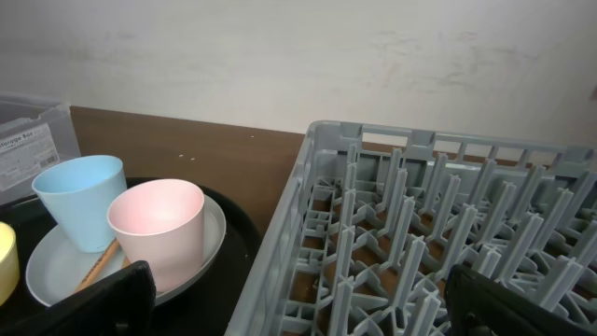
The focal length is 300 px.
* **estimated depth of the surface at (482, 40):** 19.3 inches
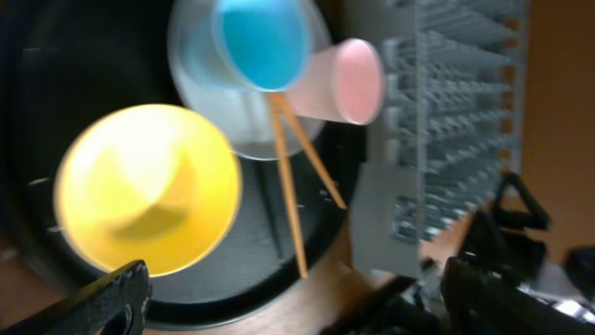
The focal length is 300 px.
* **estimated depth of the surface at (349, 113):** 10.9 inches
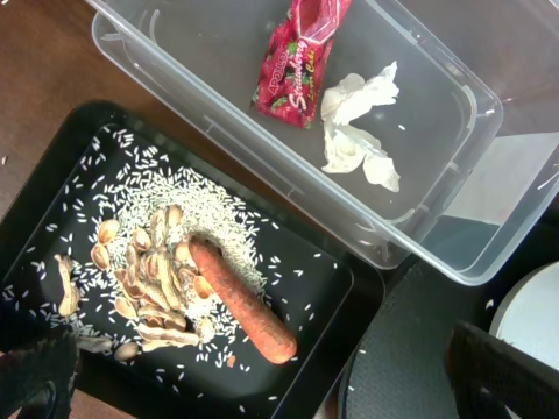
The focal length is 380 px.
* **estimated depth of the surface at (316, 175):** 8.8 inches
